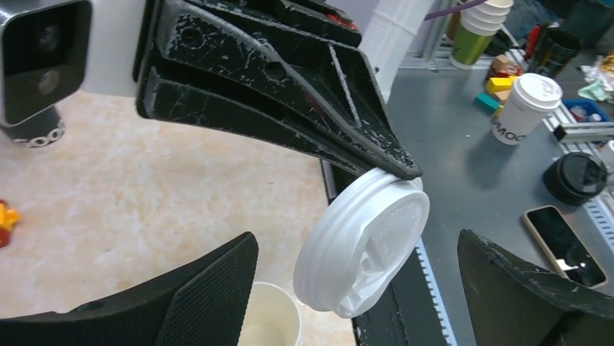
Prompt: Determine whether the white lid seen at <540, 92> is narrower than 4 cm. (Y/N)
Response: N

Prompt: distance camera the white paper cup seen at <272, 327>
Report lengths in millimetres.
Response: The depth is 446 mm.

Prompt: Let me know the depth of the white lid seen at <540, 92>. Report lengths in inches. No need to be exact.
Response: Somewhere near 25 in.

